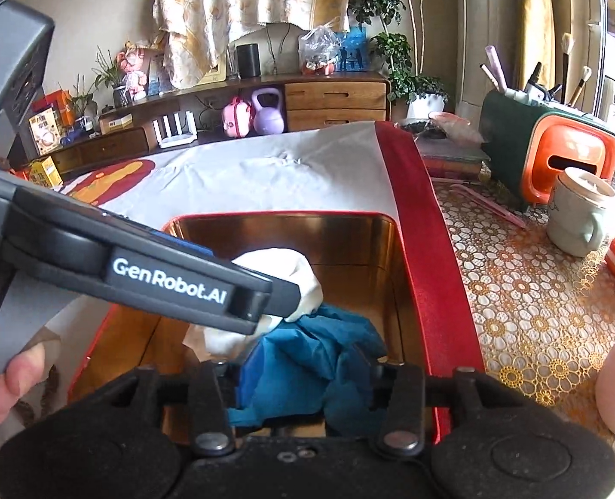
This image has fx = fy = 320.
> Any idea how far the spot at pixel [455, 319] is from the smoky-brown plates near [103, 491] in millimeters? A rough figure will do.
This photo doesn't show any smoky-brown plates.
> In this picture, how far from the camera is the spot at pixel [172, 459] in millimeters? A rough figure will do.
From where the picture was taken, the spot at pixel [172, 459] is about 45 millimetres away.
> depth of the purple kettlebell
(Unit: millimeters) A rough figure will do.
The depth of the purple kettlebell is 1579 millimetres.
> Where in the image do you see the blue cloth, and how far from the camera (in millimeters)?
[314, 359], 174 millimetres
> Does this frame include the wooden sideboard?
Yep.
